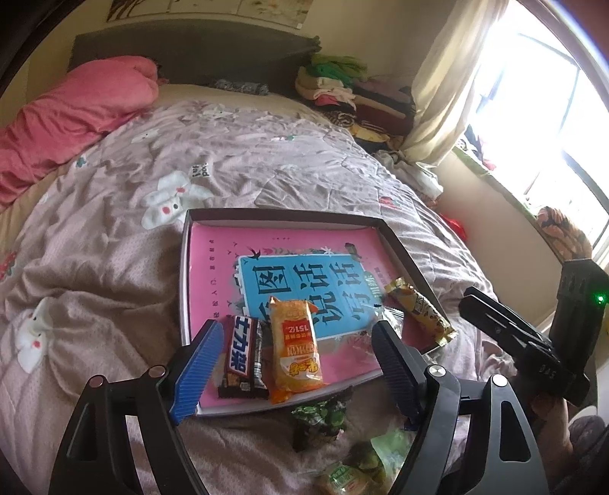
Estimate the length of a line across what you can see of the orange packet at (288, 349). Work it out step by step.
Physical size ≈ 3.6 cm
Edges: (273, 349), (317, 349)
Apparent size = 317 − 273 = 44 px
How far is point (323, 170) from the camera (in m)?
0.551
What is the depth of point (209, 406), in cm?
15.0
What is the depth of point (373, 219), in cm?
36.6
